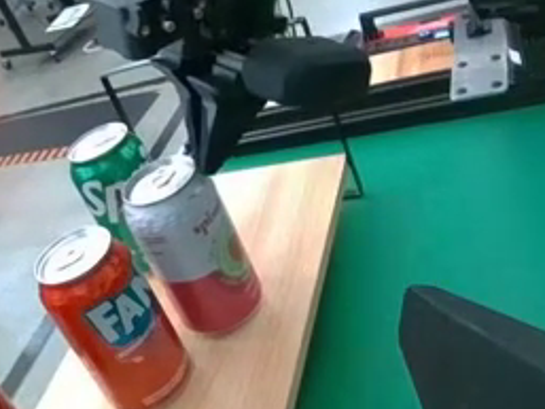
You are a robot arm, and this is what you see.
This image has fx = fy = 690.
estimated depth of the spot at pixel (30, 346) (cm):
200.3
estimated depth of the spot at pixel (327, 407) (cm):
48.4
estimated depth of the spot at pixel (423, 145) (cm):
69.6
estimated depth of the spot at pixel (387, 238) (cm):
60.5
